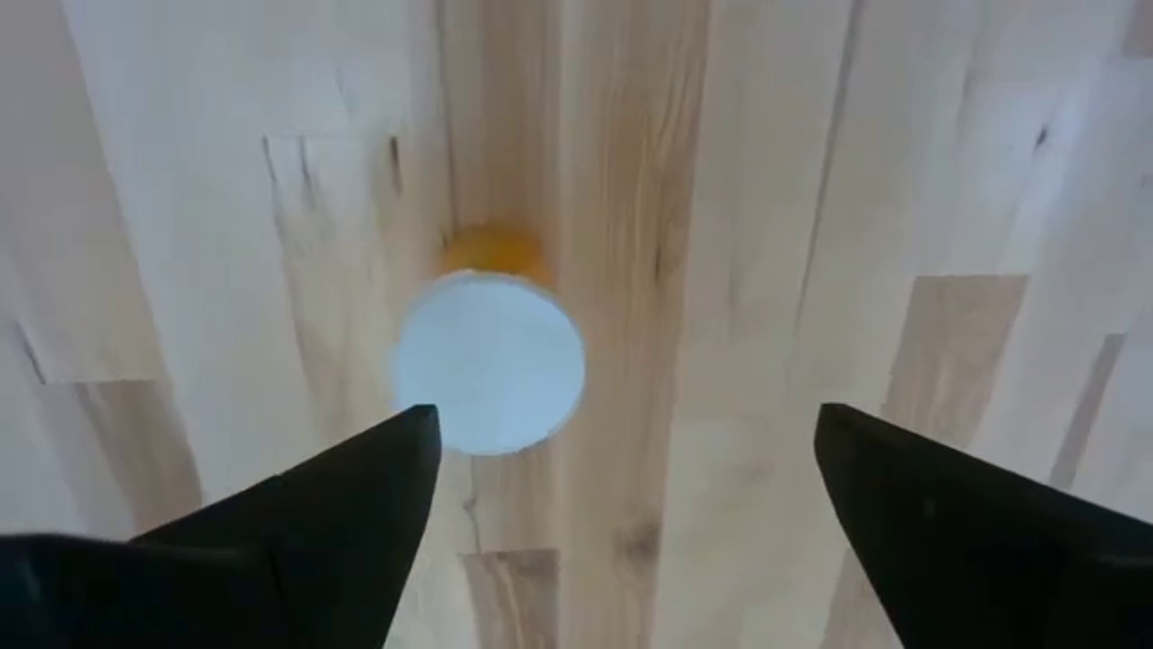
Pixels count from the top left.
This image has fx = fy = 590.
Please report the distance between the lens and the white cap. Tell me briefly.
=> 133 millimetres, roughly.
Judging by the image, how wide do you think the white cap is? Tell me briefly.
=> roughly 43 millimetres
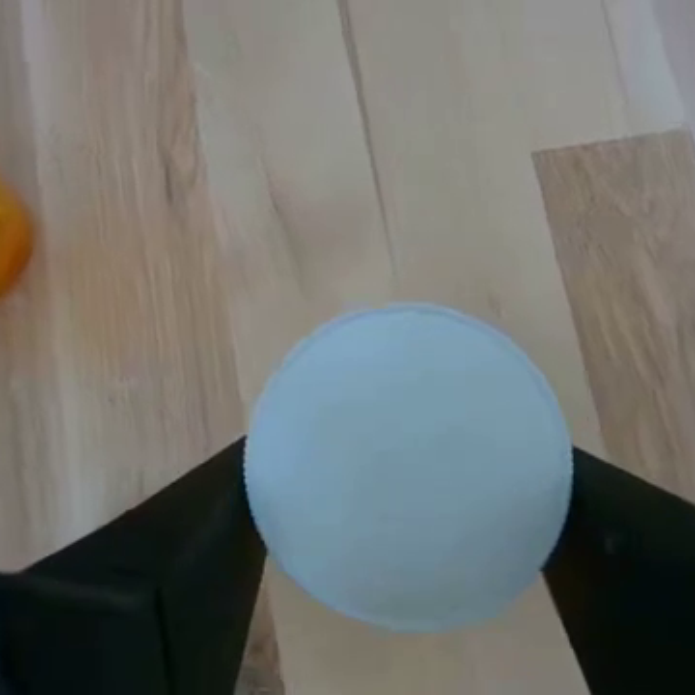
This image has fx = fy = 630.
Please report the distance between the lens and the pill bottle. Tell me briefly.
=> 82 millimetres, roughly.
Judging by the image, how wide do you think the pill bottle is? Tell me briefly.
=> roughly 44 millimetres
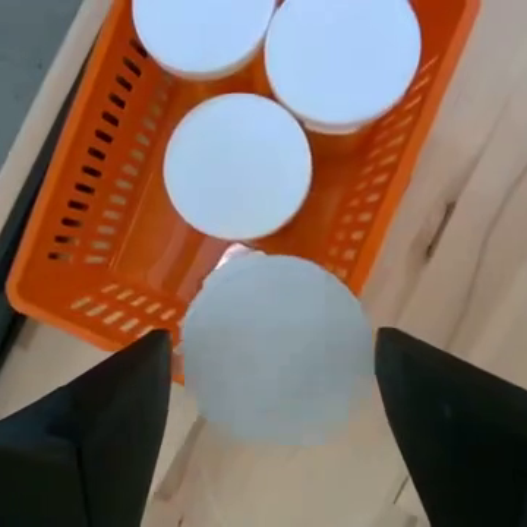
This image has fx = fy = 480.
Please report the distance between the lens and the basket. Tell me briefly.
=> 174 millimetres, roughly.
